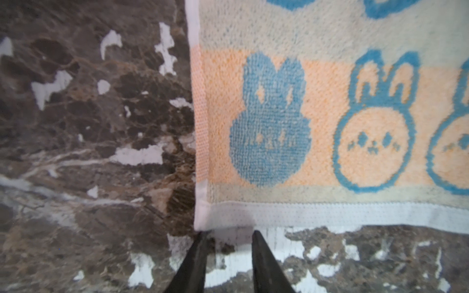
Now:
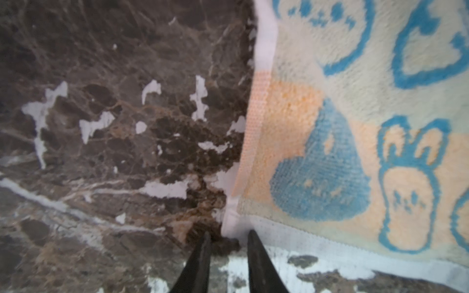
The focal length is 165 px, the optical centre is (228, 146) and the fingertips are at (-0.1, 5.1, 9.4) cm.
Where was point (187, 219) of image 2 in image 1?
[166, 186]
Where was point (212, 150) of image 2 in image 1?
[185, 107]
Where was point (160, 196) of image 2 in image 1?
[134, 164]
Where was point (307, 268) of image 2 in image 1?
[295, 227]
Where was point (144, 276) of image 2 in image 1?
[126, 253]
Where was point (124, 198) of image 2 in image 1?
[94, 169]
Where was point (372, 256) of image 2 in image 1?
[346, 208]
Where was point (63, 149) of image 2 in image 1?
[16, 119]
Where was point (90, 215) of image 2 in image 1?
[58, 192]
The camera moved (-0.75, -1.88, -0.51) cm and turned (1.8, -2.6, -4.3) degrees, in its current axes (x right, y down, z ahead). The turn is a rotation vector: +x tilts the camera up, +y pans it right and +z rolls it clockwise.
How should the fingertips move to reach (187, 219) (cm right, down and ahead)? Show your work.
Match in image 1: (166, 186)
Lens distortion: small
With the camera's turn undone = (166, 186) rotated by (-1.8, 2.6, 4.3) degrees = (171, 186)
Shift in y = 186 - 219 = -33 px
Pixels from centre = 186 - 146 = 40 px
Depth = (focal length * move down - pixels from centre * move ahead) / shift = (165 * (-1.88) - 40 * (-0.51)) / (-33) = (-310.2 - (-20.4)) / (-33) = -289.8 / (-33) = 8.8 cm
Right of the camera: about -2.2 cm
Down from the camera: about 3.7 cm
Offset = (right, down, depth) - fingertips = (-2.2, 3.7, 8.8) - (-0.1, 5.1, 9.4) = (-2.1, -1.4, -0.6) cm
If I closed now, would that point be between the fingertips? maybe
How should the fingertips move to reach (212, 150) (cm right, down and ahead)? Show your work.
Match in image 1: (185, 107)
Lens distortion: small
With the camera's turn undone = (185, 107) rotated by (-1.8, 2.6, 4.3) degrees = (196, 110)
Shift in y = 110 - 150 = -40 px
Pixels from centre = 110 - 146 = -36 px
Depth = (focal length * move down - pixels from centre * move ahead) / shift = (165 * (-1.88) - (-36) * (-0.51)) / (-40) = (-310.2 - 18.36) / (-40) = -328.56 / (-40) = 8.2 cm
Right of the camera = (x - centre x) * depth / focal length = (212 - 228) * 8.2 / 165 = -0.8 cm
Down from the camera = (y - centre y) * depth / focal length = (150 - 146) * 8.2 / 165 = 0.2 cm
Offset = (right, down, depth) - fingertips = (-0.8, 0.2, 8.2) - (-0.1, 5.1, 9.4) = (-0.7, -4.9, -1.2) cm
If I closed now, would that point be between the fingertips? no
